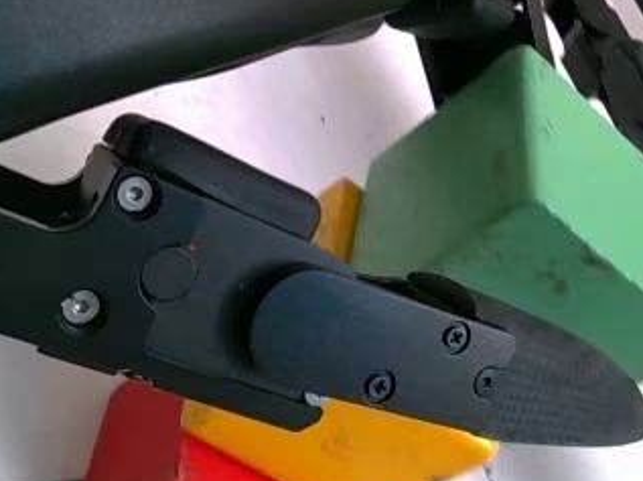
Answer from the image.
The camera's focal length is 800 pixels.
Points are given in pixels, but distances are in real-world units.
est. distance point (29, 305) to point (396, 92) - 306 mm
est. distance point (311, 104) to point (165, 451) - 189 mm
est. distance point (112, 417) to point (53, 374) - 18 mm
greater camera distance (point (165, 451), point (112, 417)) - point (112, 417)
